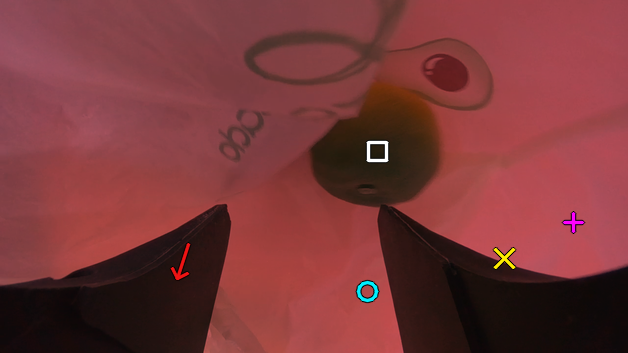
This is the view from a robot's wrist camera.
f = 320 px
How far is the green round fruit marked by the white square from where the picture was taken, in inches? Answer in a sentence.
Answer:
The camera is separated from the green round fruit marked by the white square by 6.8 inches.
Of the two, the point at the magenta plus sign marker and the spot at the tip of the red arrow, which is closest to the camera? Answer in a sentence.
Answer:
In this photo, of the point at the magenta plus sign marker and the spot at the tip of the red arrow, the one closer to the camera is the spot at the tip of the red arrow.
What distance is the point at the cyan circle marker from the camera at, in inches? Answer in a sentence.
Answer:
The camera is separated from the point at the cyan circle marker by 9.7 inches.
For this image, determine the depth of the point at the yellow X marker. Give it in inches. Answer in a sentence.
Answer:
Measured from the camera, the point at the yellow X marker is 10.2 inches away.
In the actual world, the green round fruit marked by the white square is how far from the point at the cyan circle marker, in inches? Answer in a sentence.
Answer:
The point at the cyan circle marker lies at a distance from the green round fruit marked by the white square of about 5.0 inches.
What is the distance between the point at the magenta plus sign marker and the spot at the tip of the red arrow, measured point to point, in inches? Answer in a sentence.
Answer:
distance from the point at the magenta plus sign marker to the spot at the tip of the red arrow is roughly 11.9 inches
